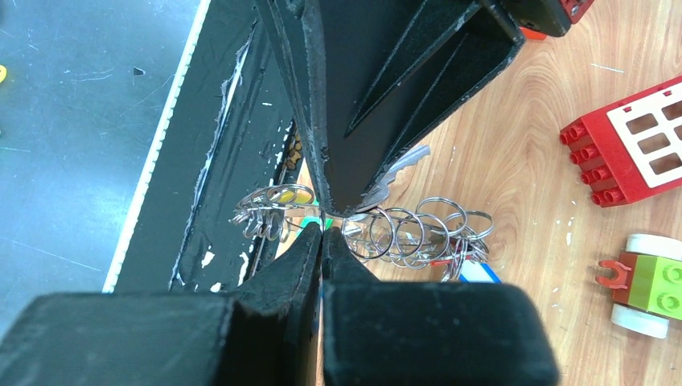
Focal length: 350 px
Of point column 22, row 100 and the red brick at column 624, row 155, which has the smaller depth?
red brick at column 624, row 155
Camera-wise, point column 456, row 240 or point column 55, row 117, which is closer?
point column 456, row 240
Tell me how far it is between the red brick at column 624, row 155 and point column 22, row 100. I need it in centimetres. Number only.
54.5
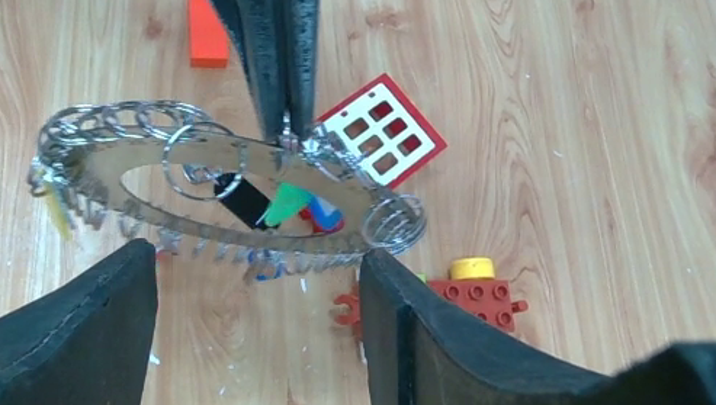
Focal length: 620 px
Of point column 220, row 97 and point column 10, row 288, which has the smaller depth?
point column 10, row 288
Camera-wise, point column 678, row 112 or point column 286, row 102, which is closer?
point column 286, row 102
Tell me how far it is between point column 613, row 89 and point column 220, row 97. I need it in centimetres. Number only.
31.3
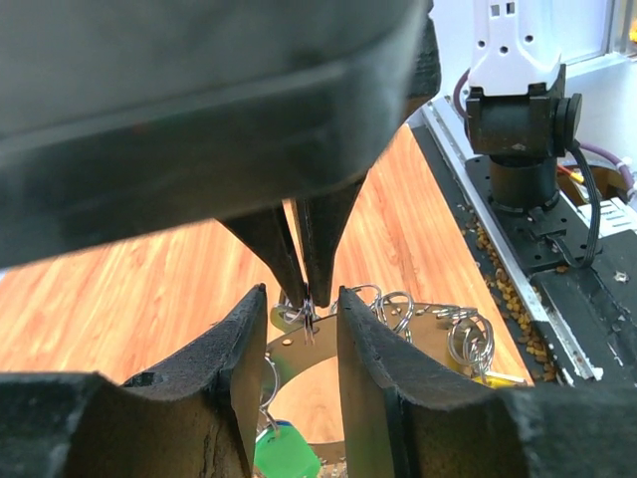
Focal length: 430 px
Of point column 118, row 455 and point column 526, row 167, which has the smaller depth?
point column 118, row 455
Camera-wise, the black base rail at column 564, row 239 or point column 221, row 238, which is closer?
black base rail at column 564, row 239
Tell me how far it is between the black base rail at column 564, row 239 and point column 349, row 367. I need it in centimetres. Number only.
37.8
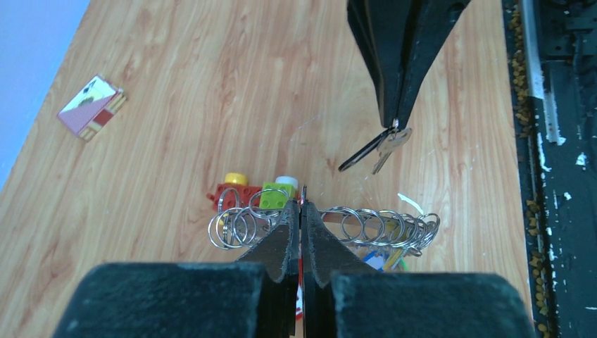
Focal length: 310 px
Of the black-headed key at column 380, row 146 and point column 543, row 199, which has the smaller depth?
black-headed key at column 380, row 146
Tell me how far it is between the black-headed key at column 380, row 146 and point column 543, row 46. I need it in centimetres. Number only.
31.6
